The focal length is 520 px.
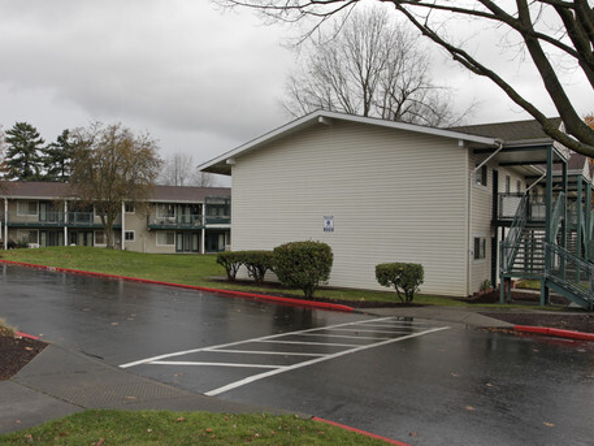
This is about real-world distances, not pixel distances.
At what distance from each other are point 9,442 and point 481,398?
17.5 ft

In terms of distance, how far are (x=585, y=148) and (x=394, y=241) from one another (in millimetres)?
8692

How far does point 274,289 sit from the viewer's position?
756 inches

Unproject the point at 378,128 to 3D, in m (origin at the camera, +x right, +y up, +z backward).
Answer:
(3.16, 3.69, -20.25)

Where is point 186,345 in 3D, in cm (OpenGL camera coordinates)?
(-200, -220, -920)

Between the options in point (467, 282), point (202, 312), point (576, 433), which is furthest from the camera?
point (467, 282)

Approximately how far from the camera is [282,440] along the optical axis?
15.2 feet

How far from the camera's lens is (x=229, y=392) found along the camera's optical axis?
21.2ft

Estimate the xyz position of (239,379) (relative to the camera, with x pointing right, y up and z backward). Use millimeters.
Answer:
(-790, -2146, -7064)

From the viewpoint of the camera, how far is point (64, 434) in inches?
176

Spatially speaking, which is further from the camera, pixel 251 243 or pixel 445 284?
pixel 251 243

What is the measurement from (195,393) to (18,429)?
211 centimetres

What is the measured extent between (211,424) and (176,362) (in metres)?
3.20

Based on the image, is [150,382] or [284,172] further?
[284,172]

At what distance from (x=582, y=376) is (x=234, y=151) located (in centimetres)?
1788

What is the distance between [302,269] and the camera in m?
16.7

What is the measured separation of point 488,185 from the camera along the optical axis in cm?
2139

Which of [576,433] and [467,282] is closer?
[576,433]

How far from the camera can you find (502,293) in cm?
1770

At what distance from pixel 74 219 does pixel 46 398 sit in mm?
46772

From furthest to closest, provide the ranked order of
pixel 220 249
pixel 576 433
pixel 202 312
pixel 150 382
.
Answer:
pixel 220 249
pixel 202 312
pixel 150 382
pixel 576 433

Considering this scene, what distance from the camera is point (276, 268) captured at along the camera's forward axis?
18.1m

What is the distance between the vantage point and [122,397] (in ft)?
19.3
